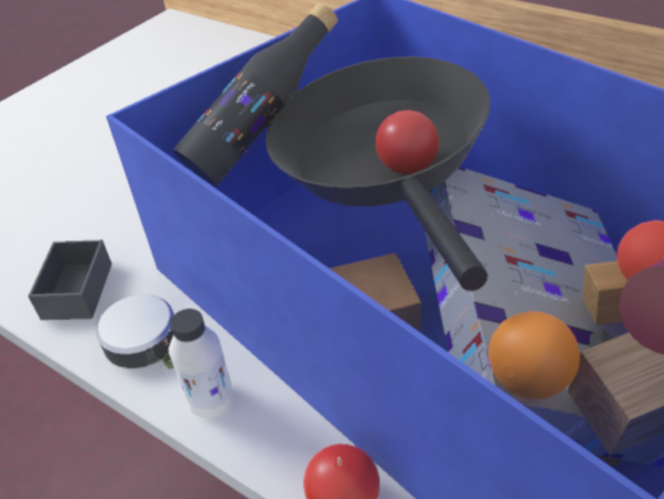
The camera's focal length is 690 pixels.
How far do you reckon the bottle @ <252, 100> is from the block @ <636, 392>? Use a full sentence.
Measured point to point, the bottle @ <252, 100> and the block @ <636, 392> are 46.5 cm apart.
which one closer to camera, the pan @ <348, 126> or the block @ <636, 392>? Use a full sentence.
In the depth comparison of the pan @ <348, 126> and the block @ <636, 392>, the closer one is the block.
Is the bottle @ <252, 100> further away from the camera than the tray @ <69, 278>? Reply YES or NO.
NO
State how much farther from the camera the point at <353, 220> is than the point at <584, 242>. Use a full sentence.
Relative to the point at <584, 242>, the point at <353, 220> is further back by 16.7 cm.
Roughly how far is the pan @ <348, 126> from the tray @ <69, 278> in the actual scene? Use a full sentence.
distance from the pan @ <348, 126> to the tray @ <69, 278> is roughly 39.0 cm
Which is closer: the point at <598, 342>, the point at <604, 420>? Use a full sentence.
Between the point at <604, 420> and the point at <598, 342>, the nearer to the camera turns out to be the point at <604, 420>.
Is the point at <159, 271> further back in the scene than the point at <453, 324>? Reply YES or NO.
YES
